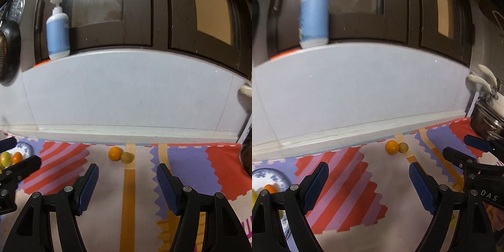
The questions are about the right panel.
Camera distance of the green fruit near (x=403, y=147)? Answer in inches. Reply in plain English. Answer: Estimated at 11.5 inches.
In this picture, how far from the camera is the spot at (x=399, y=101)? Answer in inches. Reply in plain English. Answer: I'd say 11.6 inches.
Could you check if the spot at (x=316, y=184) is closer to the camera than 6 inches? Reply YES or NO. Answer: YES
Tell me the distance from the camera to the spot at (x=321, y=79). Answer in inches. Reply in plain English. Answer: Maybe 7.6 inches.
